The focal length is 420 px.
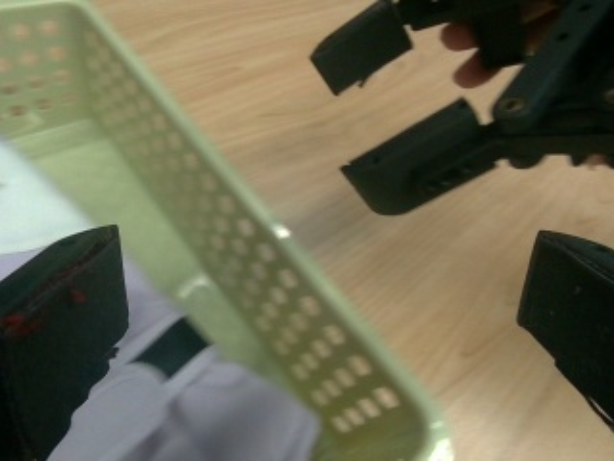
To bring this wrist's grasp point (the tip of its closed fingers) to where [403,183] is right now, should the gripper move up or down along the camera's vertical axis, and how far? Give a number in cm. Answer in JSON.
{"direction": "up", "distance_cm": 2.2}

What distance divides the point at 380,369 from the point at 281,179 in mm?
176

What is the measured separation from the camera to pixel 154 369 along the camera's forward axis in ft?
0.476

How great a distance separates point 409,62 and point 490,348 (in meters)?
0.301

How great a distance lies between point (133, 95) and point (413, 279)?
0.204m

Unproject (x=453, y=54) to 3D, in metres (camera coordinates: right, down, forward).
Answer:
(0.163, -0.195, 0.471)

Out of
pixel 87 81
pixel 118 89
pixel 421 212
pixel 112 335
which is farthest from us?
pixel 421 212

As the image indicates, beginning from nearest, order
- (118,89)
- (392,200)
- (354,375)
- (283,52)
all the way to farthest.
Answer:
(392,200), (354,375), (118,89), (283,52)

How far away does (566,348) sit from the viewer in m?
0.082

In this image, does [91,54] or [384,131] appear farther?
[384,131]

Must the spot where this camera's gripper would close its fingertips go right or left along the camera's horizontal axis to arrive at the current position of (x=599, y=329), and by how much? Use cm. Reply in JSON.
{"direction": "right", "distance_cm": 4.7}

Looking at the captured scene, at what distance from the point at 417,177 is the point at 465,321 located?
17.9cm

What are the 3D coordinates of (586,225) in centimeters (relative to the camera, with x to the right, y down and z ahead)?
(23.3, -0.4, 36.0)

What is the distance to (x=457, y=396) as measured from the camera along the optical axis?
24.1 cm

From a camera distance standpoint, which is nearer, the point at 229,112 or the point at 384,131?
the point at 229,112

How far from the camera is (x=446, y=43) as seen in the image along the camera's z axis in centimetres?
17.8

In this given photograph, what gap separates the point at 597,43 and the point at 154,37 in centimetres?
34.1

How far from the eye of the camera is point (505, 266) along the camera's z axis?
309 mm

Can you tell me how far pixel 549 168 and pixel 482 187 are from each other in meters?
0.090

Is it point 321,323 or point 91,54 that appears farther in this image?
point 91,54

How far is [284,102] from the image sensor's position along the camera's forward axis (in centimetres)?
34.9

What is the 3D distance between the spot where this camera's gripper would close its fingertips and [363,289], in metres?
0.158

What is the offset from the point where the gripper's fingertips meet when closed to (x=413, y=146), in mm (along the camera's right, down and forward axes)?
(27, -31, 5)

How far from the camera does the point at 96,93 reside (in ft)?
0.848

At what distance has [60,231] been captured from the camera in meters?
0.167

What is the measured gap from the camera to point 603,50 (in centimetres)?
11.6

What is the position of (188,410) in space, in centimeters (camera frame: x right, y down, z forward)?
(-4.2, 6.4, 14.7)
